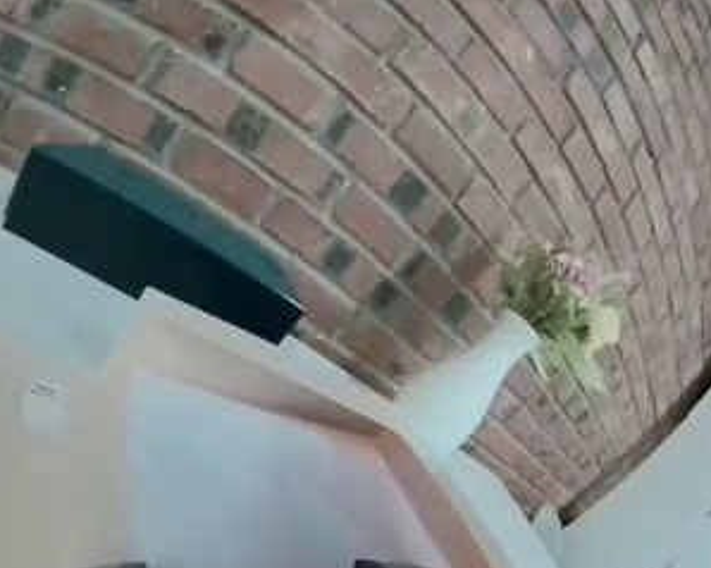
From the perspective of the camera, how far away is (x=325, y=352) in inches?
20.43

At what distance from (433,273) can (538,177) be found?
21.2 centimetres

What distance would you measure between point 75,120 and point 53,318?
27.5 cm

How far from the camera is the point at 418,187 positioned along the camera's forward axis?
48.3cm

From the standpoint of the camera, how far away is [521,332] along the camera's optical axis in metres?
0.438

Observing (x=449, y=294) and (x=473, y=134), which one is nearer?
(x=473, y=134)

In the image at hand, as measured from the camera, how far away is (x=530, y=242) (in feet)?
1.896

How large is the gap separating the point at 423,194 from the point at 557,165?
0.229 meters

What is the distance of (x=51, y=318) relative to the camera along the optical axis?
165mm

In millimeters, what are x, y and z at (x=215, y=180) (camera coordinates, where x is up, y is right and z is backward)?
(122, -149, -393)

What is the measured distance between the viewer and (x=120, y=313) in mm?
219

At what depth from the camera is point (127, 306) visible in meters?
0.233

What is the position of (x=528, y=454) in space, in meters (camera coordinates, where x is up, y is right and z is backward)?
(-0.393, 0.451, -0.828)

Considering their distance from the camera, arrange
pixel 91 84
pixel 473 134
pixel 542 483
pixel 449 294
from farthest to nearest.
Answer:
pixel 542 483 > pixel 449 294 > pixel 473 134 > pixel 91 84

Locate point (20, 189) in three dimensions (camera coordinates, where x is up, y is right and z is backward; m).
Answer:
(0.086, -0.229, -0.196)

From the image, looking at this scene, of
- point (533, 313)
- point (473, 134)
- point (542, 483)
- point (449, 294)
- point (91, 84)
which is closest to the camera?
point (91, 84)

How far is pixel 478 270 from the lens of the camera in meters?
0.562

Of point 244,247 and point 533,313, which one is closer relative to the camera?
point 244,247

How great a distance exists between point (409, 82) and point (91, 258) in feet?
1.285

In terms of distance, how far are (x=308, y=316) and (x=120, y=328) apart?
300 millimetres

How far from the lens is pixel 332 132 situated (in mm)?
423

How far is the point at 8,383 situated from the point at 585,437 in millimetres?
1191

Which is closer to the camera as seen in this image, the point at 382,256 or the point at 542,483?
the point at 382,256
